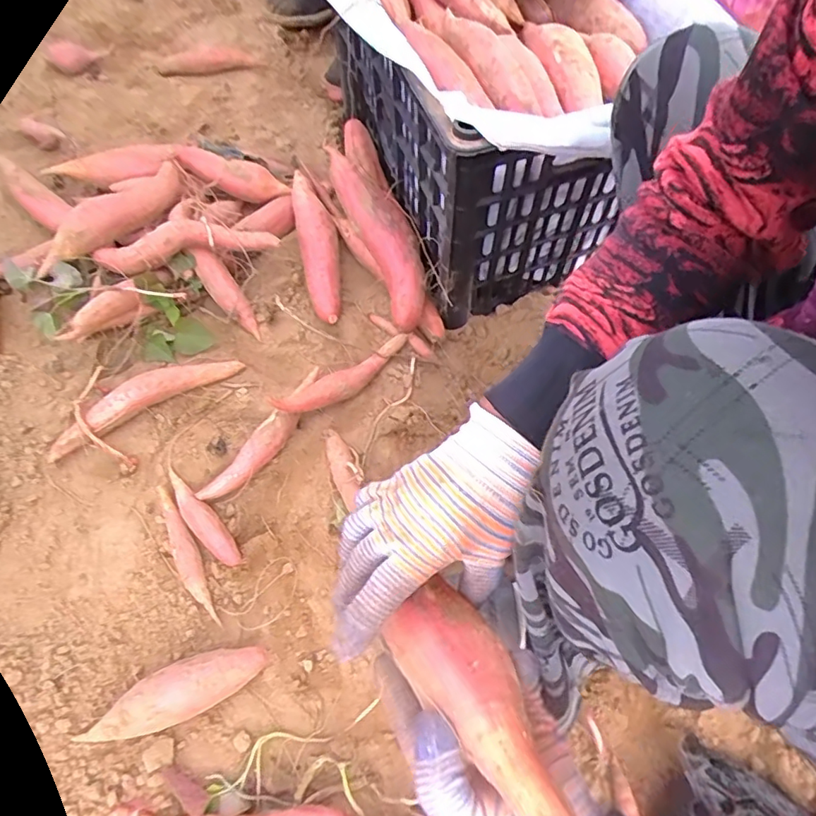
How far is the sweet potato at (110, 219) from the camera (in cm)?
70.0
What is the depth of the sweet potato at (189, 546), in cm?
54.1
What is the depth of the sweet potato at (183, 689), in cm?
47.8
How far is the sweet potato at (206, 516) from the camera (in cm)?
55.6
